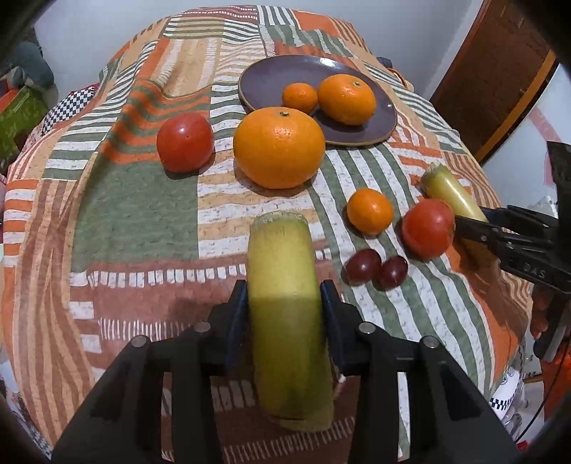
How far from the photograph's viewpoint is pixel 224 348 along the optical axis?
0.220ft

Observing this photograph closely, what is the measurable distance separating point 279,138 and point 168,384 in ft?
0.519

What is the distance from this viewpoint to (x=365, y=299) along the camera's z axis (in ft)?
0.420

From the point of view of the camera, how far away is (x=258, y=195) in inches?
6.21

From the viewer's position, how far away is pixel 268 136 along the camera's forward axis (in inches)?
5.08

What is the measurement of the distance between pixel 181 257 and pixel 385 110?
0.275m

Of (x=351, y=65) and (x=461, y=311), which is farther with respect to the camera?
(x=351, y=65)

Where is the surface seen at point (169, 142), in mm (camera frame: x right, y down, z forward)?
(-86, -65, 136)

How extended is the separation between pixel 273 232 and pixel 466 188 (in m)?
0.250

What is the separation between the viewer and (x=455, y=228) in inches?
6.07

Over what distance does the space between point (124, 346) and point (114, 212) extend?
97mm

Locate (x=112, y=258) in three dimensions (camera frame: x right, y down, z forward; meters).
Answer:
(-0.113, 0.018, 0.109)

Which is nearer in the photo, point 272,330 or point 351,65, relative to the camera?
point 272,330

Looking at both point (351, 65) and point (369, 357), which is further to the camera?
point (351, 65)

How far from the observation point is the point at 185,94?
0.213m

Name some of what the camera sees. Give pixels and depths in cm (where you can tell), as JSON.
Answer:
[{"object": "medium orange", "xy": [347, 98], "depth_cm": 18.2}, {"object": "brown door", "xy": [500, 71]}, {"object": "tomato", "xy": [185, 142], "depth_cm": 13.9}, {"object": "yellow-green cylindrical fruit", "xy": [286, 286], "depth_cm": 9.8}, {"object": "big orange", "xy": [279, 146], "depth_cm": 13.0}, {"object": "purple plate", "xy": [275, 77], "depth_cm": 23.1}]

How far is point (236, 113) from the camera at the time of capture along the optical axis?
0.195 metres

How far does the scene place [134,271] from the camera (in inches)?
4.31
